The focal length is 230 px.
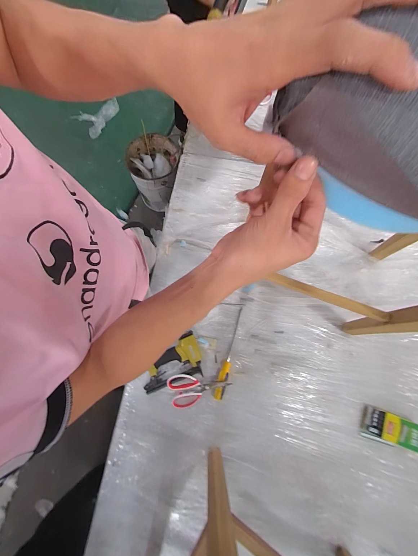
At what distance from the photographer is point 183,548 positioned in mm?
615

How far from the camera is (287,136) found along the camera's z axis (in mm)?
175

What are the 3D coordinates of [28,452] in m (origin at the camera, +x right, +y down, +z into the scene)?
(-0.175, 0.170, 0.222)

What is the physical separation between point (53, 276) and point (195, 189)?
73.6 cm

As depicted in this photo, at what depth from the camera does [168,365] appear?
0.722 metres

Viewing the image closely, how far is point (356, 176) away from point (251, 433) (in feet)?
2.445

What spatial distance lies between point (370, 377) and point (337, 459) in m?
0.263

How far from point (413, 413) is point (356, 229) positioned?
60.6cm

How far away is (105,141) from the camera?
1633 millimetres

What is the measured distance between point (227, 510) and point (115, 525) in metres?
0.360

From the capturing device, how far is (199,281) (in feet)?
0.807

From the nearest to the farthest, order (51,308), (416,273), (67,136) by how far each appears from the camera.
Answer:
(51,308) → (416,273) → (67,136)

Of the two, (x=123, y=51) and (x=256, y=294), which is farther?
(x=256, y=294)

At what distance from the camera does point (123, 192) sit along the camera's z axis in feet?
5.182

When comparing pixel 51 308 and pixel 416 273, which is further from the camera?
pixel 416 273

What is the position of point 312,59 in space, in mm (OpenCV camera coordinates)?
(57, -121, 126)

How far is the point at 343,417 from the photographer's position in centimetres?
70.1

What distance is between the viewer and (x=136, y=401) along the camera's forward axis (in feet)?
2.294

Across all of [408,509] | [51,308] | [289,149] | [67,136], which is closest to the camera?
[289,149]

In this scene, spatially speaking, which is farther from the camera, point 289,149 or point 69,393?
point 69,393

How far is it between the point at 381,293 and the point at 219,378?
62.1 cm

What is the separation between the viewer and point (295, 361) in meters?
0.732

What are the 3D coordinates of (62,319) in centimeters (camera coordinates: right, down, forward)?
(-15.0, 4.2, 23.3)
